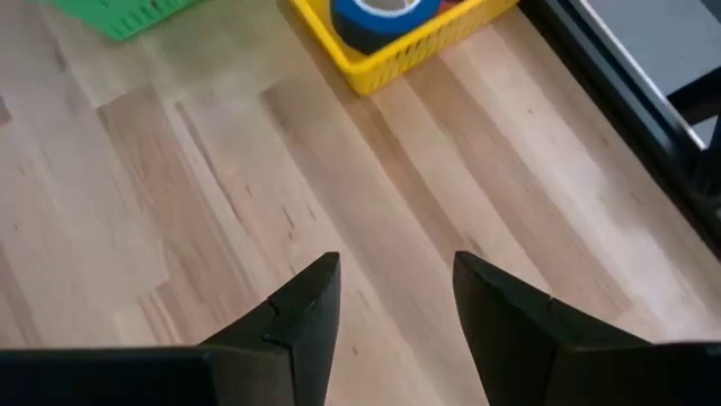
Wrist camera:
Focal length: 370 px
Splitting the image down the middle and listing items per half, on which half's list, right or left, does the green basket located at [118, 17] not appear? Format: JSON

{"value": "right"}

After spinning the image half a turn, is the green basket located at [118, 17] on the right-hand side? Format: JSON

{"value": "yes"}

